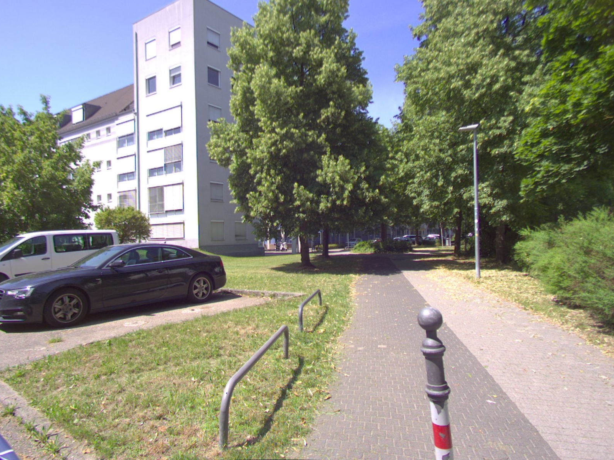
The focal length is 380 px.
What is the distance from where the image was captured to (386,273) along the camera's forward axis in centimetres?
1459

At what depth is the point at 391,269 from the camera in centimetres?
1627

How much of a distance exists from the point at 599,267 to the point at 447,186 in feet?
28.4

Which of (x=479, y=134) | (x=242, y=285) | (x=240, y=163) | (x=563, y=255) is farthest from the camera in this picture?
(x=240, y=163)

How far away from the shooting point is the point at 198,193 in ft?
95.4

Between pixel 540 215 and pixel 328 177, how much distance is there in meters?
11.7

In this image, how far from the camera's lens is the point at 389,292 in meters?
9.66

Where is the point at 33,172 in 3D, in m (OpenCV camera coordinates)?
(-13.30, -2.72, 17.64)

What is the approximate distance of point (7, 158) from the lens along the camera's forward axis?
19957mm

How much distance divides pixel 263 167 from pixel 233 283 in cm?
515

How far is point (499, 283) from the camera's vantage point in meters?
10.6

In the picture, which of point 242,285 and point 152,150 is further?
point 152,150

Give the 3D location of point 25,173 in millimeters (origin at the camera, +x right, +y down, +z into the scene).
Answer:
(-13183, -2598, 16992)

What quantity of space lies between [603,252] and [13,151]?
23.0 meters

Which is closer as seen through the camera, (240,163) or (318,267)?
(240,163)

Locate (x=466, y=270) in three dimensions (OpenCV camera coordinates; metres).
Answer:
(5.92, 1.48, 14.80)

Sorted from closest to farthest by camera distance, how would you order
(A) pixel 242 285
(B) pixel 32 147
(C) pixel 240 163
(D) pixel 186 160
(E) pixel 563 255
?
1. (E) pixel 563 255
2. (A) pixel 242 285
3. (C) pixel 240 163
4. (B) pixel 32 147
5. (D) pixel 186 160

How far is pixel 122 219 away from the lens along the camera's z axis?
2621 cm

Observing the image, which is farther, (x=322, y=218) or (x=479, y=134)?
(x=322, y=218)

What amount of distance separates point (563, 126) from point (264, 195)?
10047 mm

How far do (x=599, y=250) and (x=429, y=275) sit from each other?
7.30m

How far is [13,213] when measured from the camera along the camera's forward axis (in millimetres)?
17659

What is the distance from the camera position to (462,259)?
21.2 metres
